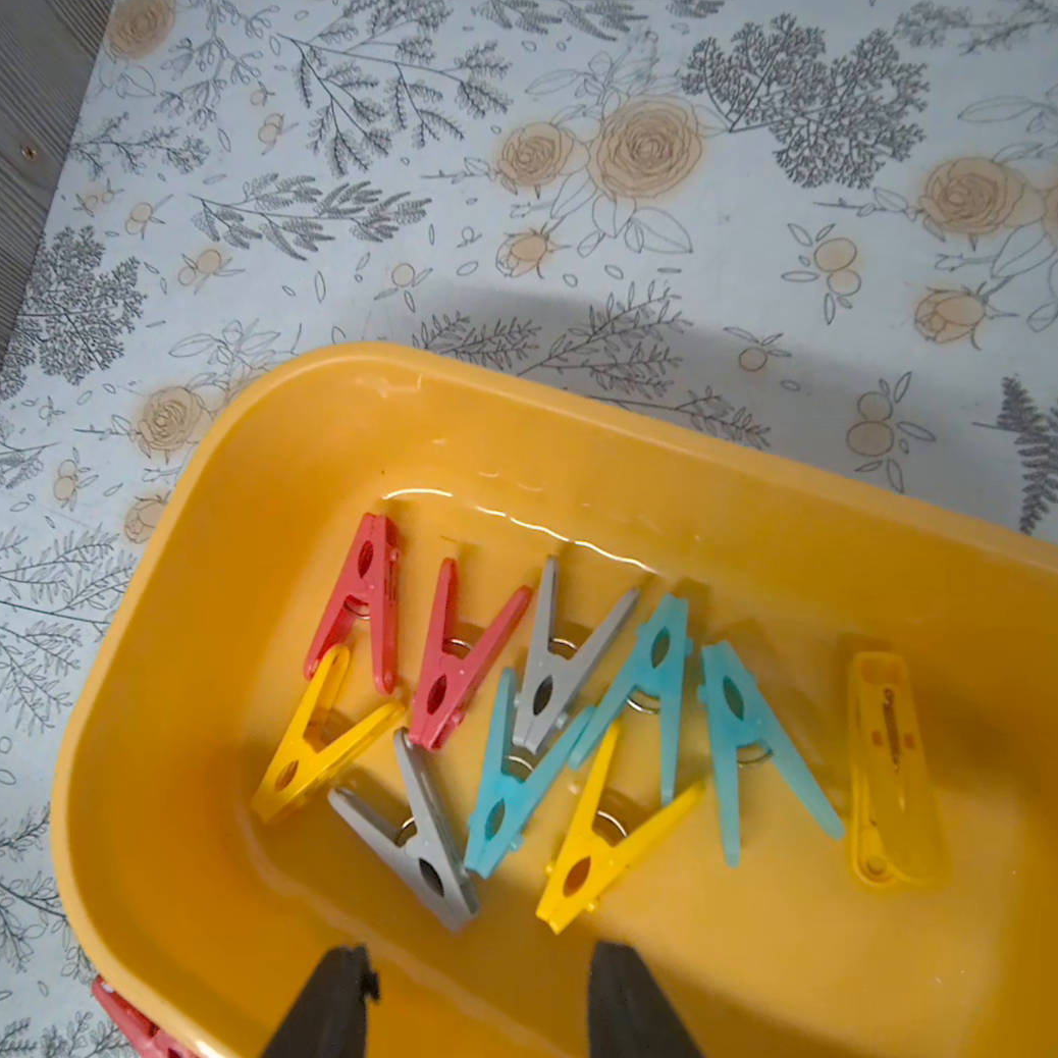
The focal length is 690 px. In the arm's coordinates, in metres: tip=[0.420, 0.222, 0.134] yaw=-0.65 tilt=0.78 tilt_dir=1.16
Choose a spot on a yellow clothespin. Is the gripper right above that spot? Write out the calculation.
Yellow clothespin: at (598, 858)
Going straight down, the gripper lands at: (563, 897)
Error right in the image ~ 0.011 m
Error up in the image ~ 0.009 m
Image right, in the arm's axes = (cos(yaw), sin(yaw)) = (cos(-0.65), sin(-0.65)) = (0.796, -0.605)
Image up, in the arm's axes = (-sin(yaw), cos(yaw)) = (0.605, 0.796)
Move = error right * image right + error up * image up = 0.011 * (0.796, -0.605) + 0.009 * (0.605, 0.796) = (0.014, 0.001) m
Goal = tip + move = (0.420, 0.222) + (0.014, 0.001) = (0.434, 0.223) m
Length of the move = sqrt(0.014**2 + 0.001**2) = 0.014 m
Lined up (within 0.02 m)? 0.014 < 0.02, so yes
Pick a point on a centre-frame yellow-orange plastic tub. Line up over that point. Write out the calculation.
Centre-frame yellow-orange plastic tub: at (999, 1037)
Going straight down, the gripper lands at: (563, 897)
Error right in the image ~ 0.102 m
Error up in the image ~ -0.025 m
Image right, in the arm's axes = (cos(yaw), sin(yaw)) = (cos(-0.65), sin(-0.65)) = (0.796, -0.605)
Image up, in the arm's axes = (-sin(yaw), cos(yaw)) = (0.605, 0.796)
Move = error right * image right + error up * image up = 0.102 * (0.796, -0.605) + (-0.025) * (0.605, 0.796) = (0.066, -0.082) m
Goal = tip + move = (0.420, 0.222) + (0.066, -0.082) = (0.486, 0.140) m
Length of the move = sqrt(0.066**2 + (-0.082)**2) = 0.105 m
Lined up already (within 0.02 m)? 0.105 >= 0.02, so no
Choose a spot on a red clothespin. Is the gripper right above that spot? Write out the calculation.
Red clothespin: at (448, 676)
Going straight down, the gripper lands at: (563, 897)
Error right in the image ~ -0.033 m
Error up in the image ~ 0.059 m
Image right, in the arm's axes = (cos(yaw), sin(yaw)) = (cos(-0.65), sin(-0.65)) = (0.796, -0.605)
Image up, in the arm's axes = (-sin(yaw), cos(yaw)) = (0.605, 0.796)
Move = error right * image right + error up * image up = -0.033 * (0.796, -0.605) + 0.059 * (0.605, 0.796) = (0.009, 0.067) m
Goal = tip + move = (0.420, 0.222) + (0.009, 0.067) = (0.429, 0.289) m
Length of the move = sqrt(0.009**2 + 0.067**2) = 0.068 m
Lined up (within 0.02 m)? 0.068 >= 0.02, so no
